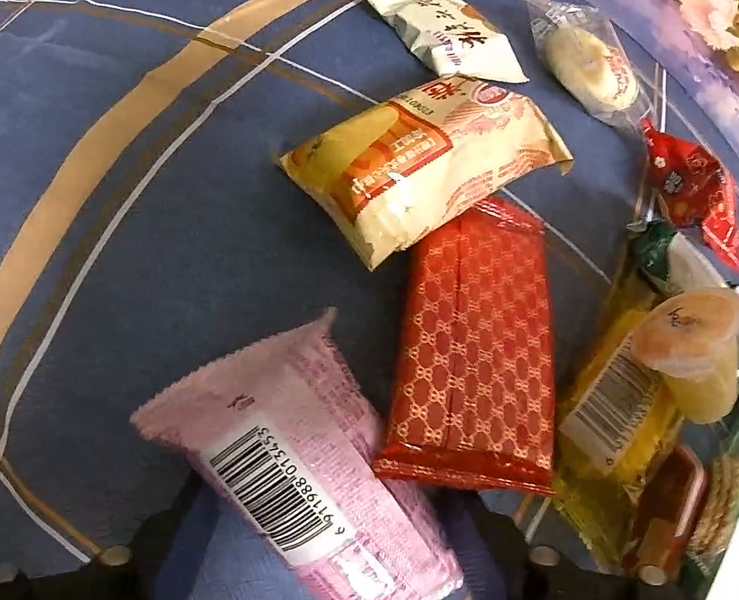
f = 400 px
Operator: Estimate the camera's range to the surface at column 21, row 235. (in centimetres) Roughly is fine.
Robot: Roughly 12 centimetres
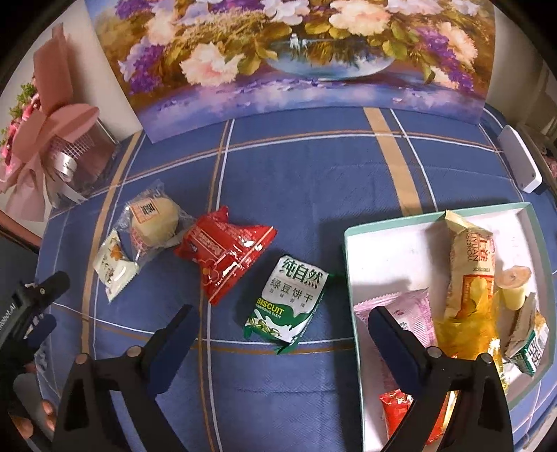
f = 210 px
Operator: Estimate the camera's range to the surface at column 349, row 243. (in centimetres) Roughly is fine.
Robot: Roughly 18 centimetres
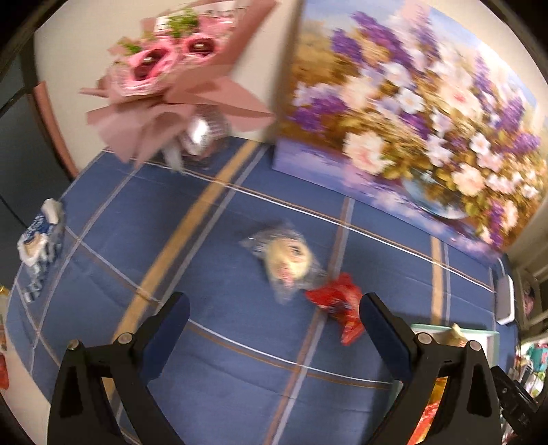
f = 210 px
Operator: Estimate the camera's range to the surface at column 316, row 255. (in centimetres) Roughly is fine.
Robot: Roughly 30 centimetres
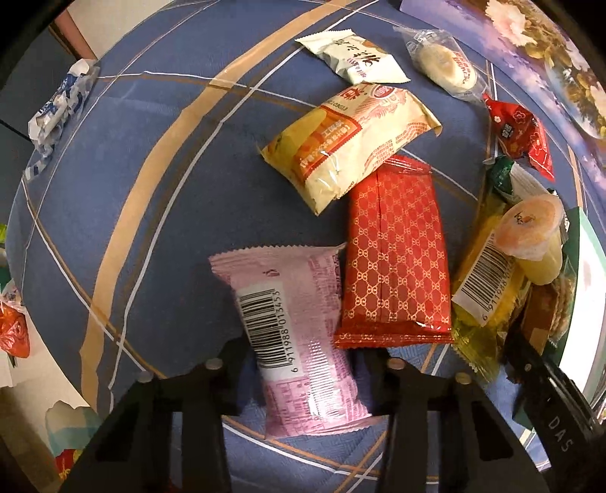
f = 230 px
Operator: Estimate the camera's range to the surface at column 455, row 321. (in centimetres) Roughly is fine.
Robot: Roughly 10 centimetres
